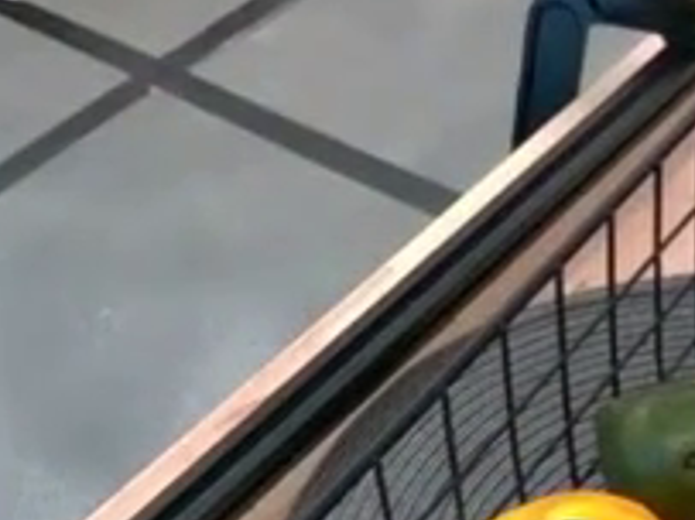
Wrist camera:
Which is closer: point <29, 244>, point <155, 501>?
point <155, 501>
So how far away from us is point <292, 227> in this picture, in feet? Roughly is fine.
roughly 6 ft
Find the real distance, not the image one, between point <292, 227> and point <155, 501>. Report lengths in feet. Roughly is fine.
roughly 5 ft
distance camera point <583, 176>
Report lengths in feet. Roughly is fine.
roughly 2 ft
